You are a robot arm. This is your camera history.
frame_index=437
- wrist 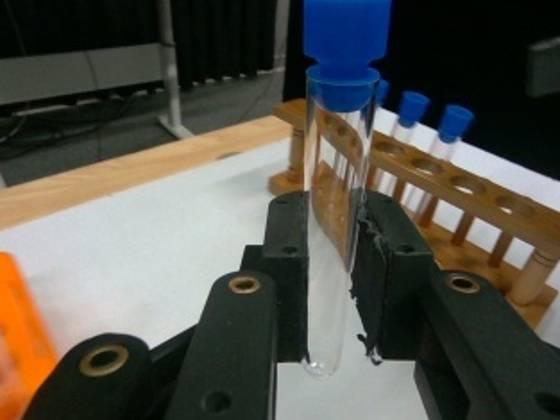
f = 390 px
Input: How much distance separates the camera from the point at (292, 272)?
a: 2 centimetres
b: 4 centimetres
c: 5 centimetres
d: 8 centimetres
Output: d: 8 centimetres
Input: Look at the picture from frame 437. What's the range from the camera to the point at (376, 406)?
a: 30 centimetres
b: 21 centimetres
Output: b: 21 centimetres
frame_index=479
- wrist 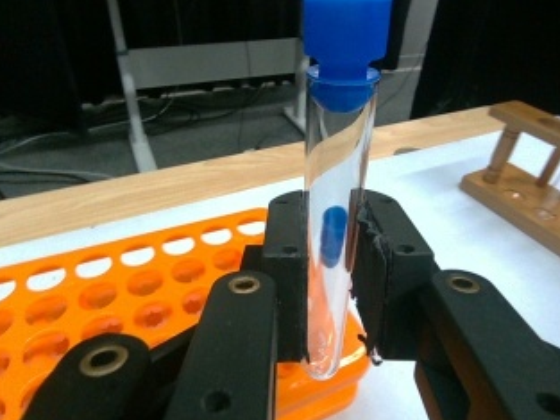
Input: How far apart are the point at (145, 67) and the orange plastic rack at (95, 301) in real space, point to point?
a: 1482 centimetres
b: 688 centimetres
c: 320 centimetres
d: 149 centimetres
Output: d: 149 centimetres
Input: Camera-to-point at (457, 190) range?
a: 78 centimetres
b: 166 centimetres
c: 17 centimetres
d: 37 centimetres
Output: d: 37 centimetres
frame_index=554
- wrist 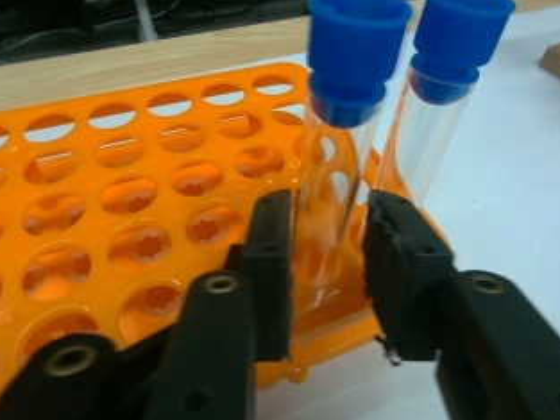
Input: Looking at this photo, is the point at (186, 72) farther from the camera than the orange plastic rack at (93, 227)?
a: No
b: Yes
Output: b: Yes
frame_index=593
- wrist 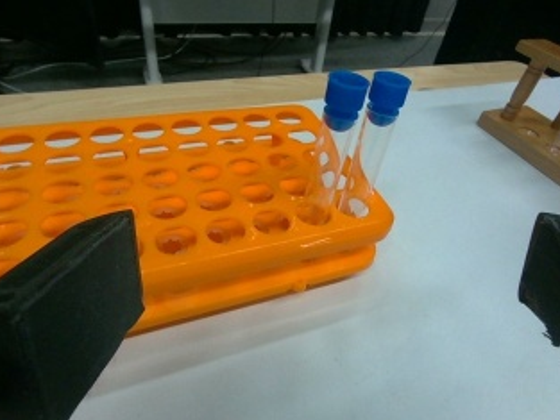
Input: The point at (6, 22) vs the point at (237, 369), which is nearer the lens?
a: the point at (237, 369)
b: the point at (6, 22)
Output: a: the point at (237, 369)
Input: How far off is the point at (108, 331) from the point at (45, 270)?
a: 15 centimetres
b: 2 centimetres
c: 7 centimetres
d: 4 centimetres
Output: b: 2 centimetres
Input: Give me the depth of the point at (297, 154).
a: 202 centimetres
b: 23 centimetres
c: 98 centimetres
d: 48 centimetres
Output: b: 23 centimetres
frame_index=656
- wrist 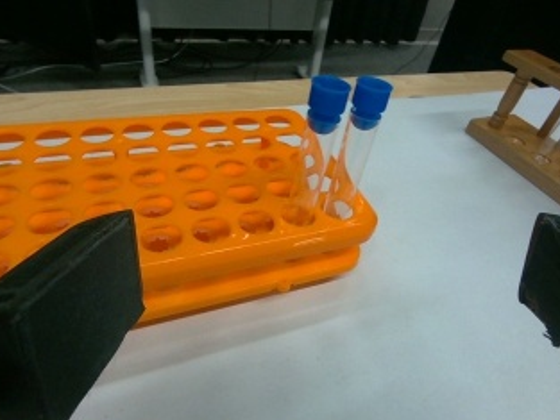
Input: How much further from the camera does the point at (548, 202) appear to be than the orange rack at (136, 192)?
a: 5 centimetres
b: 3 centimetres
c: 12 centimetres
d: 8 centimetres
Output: c: 12 centimetres
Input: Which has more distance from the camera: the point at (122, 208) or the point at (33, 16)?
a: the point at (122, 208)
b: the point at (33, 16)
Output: b: the point at (33, 16)
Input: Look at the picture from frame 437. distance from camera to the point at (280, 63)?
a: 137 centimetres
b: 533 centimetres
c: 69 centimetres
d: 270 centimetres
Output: d: 270 centimetres
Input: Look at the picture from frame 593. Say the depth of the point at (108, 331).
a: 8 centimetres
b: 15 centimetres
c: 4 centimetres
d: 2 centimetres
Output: a: 8 centimetres
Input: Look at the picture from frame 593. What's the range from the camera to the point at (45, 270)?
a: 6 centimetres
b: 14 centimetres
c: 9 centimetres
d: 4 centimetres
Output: a: 6 centimetres
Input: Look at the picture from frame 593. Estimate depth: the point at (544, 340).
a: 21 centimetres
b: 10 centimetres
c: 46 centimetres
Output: a: 21 centimetres
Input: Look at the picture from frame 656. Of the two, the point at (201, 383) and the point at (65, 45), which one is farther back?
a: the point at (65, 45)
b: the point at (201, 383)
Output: a: the point at (65, 45)
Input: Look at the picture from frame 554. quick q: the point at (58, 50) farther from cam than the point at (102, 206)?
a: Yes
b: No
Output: a: Yes
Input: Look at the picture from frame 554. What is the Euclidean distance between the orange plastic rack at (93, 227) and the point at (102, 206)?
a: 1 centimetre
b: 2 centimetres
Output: a: 1 centimetre
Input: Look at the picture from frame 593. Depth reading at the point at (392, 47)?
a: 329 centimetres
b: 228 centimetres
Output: b: 228 centimetres
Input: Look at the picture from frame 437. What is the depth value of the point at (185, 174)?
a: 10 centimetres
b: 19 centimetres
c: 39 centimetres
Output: c: 39 centimetres
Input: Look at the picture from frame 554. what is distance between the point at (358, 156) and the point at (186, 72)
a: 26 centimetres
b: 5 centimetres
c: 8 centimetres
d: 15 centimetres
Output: a: 26 centimetres
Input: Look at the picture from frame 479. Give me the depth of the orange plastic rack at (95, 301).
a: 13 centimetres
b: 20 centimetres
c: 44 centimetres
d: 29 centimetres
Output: b: 20 centimetres
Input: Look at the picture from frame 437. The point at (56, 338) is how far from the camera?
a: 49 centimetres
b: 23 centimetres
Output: b: 23 centimetres
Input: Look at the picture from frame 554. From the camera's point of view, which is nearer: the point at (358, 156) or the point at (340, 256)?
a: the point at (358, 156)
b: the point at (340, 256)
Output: a: the point at (358, 156)
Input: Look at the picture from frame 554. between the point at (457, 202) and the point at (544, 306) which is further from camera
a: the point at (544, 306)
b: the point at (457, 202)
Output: b: the point at (457, 202)
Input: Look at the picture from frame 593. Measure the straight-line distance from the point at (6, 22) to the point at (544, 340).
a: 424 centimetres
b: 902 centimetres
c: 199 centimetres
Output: c: 199 centimetres
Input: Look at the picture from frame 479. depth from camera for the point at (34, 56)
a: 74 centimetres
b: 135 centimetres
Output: b: 135 centimetres
